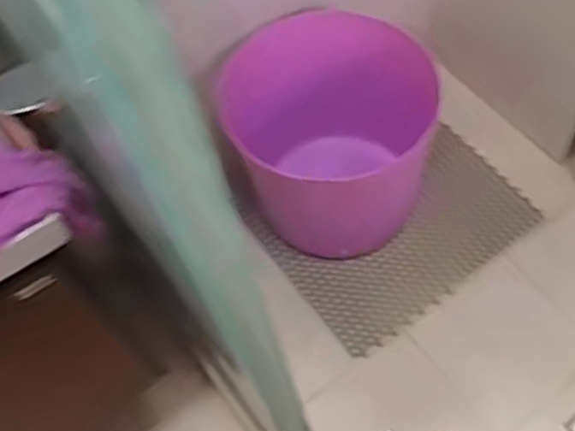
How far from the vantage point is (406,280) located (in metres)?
1.429

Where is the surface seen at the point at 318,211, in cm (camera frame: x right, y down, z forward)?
(6.6, -0.7, 132.6)

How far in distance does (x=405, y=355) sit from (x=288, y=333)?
248 mm

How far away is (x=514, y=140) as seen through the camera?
60.09 inches

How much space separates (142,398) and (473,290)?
2.430 feet

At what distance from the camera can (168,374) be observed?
4.618 feet

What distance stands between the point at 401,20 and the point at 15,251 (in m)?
0.996

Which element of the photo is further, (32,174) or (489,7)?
(489,7)

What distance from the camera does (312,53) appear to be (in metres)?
1.389

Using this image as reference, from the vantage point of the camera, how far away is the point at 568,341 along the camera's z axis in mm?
1322

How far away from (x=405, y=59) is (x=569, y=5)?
0.362m

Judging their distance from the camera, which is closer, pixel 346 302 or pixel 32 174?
pixel 32 174

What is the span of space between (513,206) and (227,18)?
2.511 ft

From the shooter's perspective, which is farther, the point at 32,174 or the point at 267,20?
the point at 267,20

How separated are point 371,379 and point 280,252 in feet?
1.073

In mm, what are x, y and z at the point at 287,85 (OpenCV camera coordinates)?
(5, -278, 1443)

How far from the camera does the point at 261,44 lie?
1374 millimetres

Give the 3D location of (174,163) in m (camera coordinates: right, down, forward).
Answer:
(-0.197, -0.091, 1.231)

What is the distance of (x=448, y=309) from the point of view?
55.12 inches

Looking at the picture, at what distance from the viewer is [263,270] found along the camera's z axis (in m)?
1.353

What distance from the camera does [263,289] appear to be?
4.462 feet
